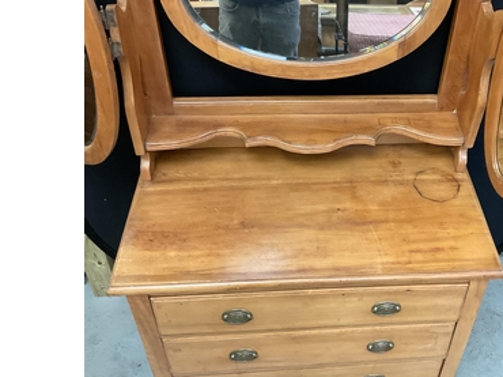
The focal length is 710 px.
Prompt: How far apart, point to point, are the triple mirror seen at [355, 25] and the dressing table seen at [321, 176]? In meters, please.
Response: 0.400m or so.

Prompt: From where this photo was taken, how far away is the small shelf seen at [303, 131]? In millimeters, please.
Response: The camera is 1819mm from the small shelf seen at [303, 131].

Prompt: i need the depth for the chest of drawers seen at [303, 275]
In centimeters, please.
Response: 160.8cm from the camera.

